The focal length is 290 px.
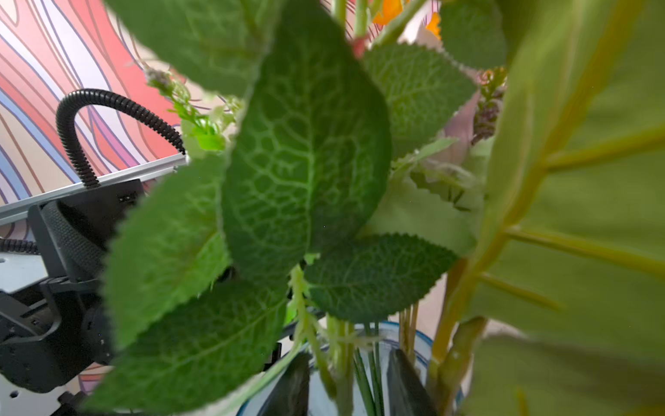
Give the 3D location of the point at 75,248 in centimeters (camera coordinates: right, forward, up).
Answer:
(-15.9, 19.0, -2.3)

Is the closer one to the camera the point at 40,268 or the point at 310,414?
the point at 310,414

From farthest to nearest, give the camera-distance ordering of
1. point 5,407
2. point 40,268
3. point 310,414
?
point 5,407, point 40,268, point 310,414

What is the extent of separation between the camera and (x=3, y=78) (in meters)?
0.518

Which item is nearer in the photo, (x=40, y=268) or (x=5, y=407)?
(x=40, y=268)

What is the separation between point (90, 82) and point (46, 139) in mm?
121

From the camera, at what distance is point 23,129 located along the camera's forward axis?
534mm

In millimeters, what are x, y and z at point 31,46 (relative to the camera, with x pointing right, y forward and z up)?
(-520, 523, 265)

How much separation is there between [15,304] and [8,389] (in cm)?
14.3

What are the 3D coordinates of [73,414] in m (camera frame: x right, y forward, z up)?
(-0.267, 0.319, -0.199)

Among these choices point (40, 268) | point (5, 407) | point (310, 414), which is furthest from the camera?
point (5, 407)

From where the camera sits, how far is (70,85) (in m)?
0.545

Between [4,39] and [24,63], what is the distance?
0.136ft

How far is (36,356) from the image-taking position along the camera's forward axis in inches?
8.20

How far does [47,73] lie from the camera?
0.534 metres

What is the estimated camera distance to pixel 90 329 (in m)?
0.211

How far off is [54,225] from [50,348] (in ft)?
0.266

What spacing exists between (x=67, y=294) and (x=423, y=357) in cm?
24.0

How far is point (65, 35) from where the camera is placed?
534 millimetres

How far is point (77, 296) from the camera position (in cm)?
21.3

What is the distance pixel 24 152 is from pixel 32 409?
0.443 m

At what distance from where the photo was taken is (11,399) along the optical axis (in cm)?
29.3
